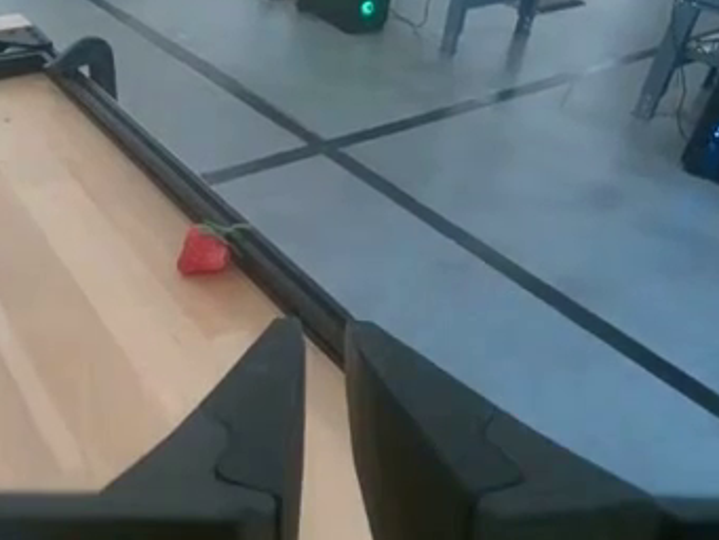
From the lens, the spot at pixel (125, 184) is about 0.524 m away.
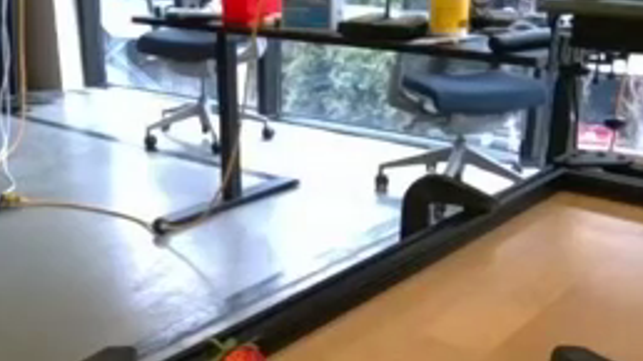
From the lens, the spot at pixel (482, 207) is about 0.696 m away.
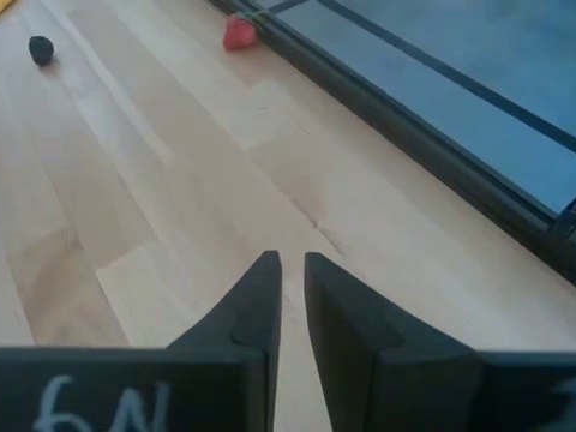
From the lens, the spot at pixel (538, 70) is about 1.775 m away.
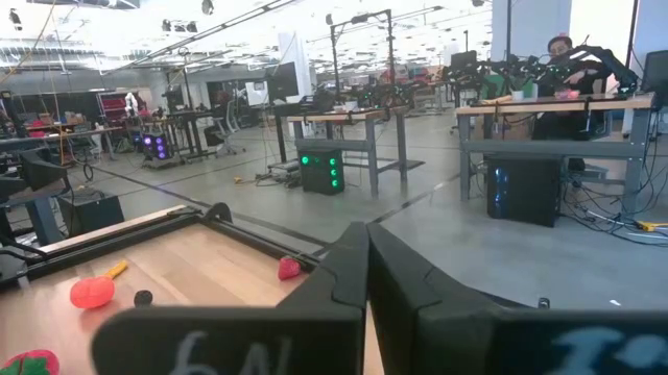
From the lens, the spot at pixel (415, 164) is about 4.444 m away.
